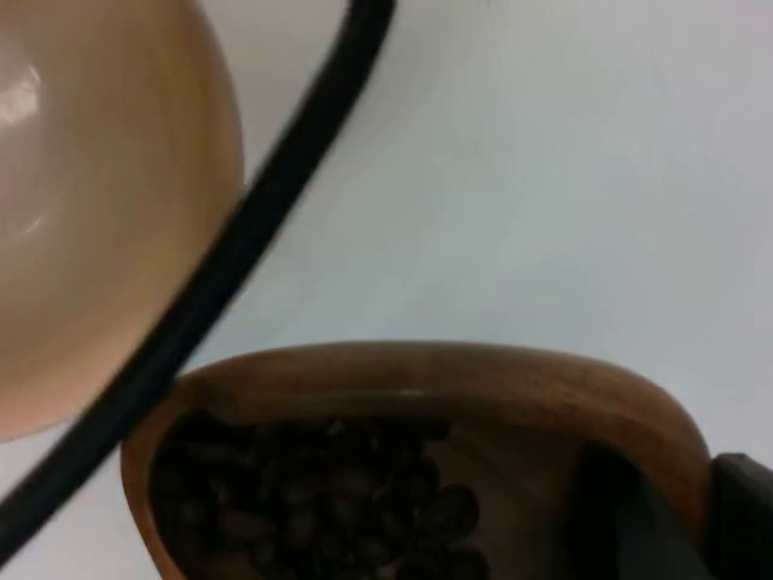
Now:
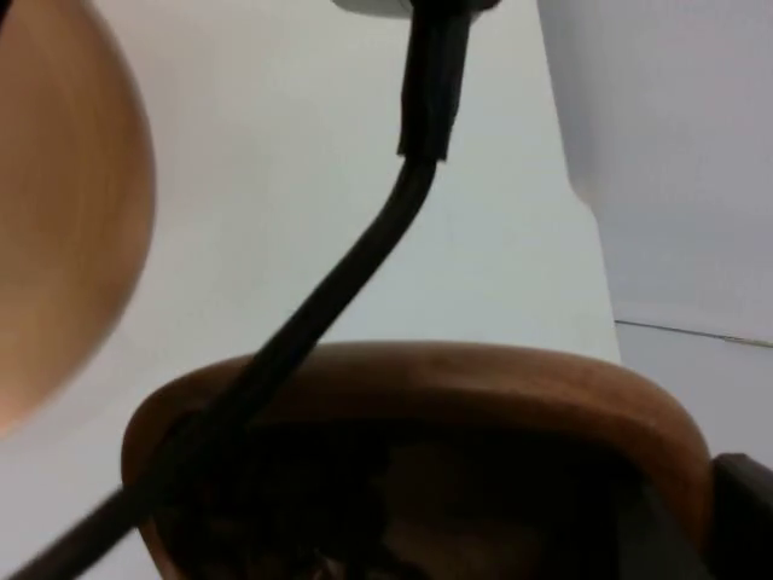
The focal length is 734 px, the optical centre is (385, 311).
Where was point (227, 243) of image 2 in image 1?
[379, 150]
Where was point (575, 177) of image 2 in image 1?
out of view
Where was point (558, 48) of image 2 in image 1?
out of view
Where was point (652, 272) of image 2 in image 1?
out of view
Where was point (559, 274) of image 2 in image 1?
out of view
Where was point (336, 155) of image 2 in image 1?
[490, 27]
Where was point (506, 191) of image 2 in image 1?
[717, 28]
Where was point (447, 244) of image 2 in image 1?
[644, 106]
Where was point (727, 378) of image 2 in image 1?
out of view
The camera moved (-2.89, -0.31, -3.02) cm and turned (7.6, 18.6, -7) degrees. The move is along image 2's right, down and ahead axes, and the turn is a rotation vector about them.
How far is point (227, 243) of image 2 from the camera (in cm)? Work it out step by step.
Same point in image 1: (379, 150)
Lens distortion: small
With the camera's turn undone = (379, 150) rotated by (-7.6, -18.6, 7) degrees = (149, 230)
Disparity in x = 149 - 227 = -78 px
Pixels from centre = 149 - 385 = -236 px
Depth = (focal length * move right - pixels from centre * move ahead) / disparity = (734 * (-2.89) - (-236) * (-3.02)) / (-78) = (-2121.26 - 712.72) / (-78) = -2833.98 / (-78) = 36.3 cm
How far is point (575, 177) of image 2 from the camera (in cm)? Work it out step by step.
Same point in image 1: out of view, so can't triangulate
Depth by eye: about 61.8 cm
